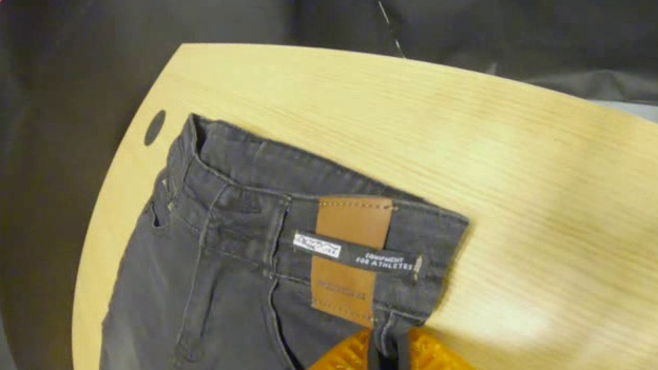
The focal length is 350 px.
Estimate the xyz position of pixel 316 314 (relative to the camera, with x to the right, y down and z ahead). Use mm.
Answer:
(-8, 75, 162)

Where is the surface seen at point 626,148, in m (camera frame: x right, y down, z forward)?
(0.120, -0.018, 0.098)

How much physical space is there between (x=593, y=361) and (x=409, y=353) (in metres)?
0.074

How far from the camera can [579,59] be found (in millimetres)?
583

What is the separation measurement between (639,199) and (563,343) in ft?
0.234

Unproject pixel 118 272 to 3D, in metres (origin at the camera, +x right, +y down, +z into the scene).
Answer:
(-0.254, 0.112, 0.333)

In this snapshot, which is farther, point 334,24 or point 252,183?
point 334,24

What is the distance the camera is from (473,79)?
152mm

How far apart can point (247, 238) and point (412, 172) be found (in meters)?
0.111

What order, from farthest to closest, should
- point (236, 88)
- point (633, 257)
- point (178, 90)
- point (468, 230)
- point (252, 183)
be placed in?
point (178, 90) → point (236, 88) → point (252, 183) → point (468, 230) → point (633, 257)

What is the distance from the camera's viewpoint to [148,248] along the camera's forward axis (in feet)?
0.954

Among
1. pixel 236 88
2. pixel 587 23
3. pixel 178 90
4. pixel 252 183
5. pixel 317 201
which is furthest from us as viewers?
pixel 587 23

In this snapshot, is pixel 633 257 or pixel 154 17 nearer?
pixel 633 257

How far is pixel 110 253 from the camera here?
392 mm

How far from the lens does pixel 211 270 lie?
8.46 inches

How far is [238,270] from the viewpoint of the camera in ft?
0.660

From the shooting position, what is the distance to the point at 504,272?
0.384 feet

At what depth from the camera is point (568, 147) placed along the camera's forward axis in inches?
4.50

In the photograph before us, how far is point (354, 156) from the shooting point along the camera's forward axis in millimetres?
181

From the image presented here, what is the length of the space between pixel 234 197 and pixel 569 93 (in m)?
0.846

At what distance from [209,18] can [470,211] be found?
1.835ft

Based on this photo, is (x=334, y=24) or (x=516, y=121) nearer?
(x=516, y=121)

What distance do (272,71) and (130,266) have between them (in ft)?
0.876
